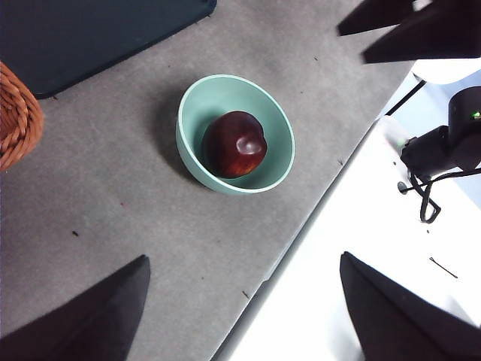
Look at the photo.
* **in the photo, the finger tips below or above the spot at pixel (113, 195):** below
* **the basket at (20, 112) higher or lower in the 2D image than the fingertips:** higher
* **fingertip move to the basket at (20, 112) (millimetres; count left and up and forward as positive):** [+150, +34, +122]
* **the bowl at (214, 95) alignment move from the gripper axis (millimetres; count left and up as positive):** [+33, +31]
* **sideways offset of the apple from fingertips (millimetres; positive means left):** +11
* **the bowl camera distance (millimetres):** 346
